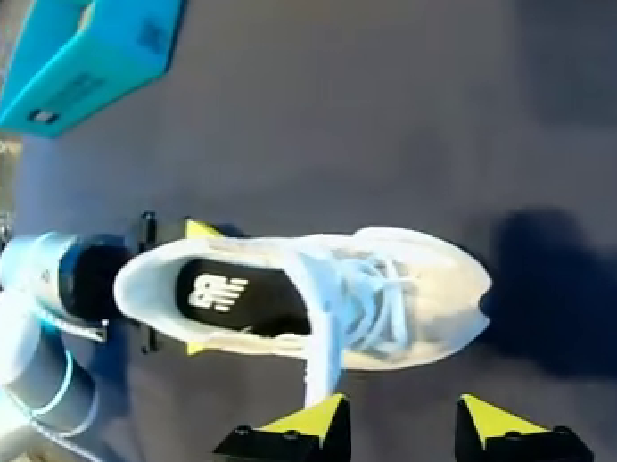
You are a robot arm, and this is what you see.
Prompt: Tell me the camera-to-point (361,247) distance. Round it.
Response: ~0.24 meters

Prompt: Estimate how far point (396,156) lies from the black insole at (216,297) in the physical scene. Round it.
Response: ~0.19 meters

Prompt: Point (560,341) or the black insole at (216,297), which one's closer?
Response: point (560,341)

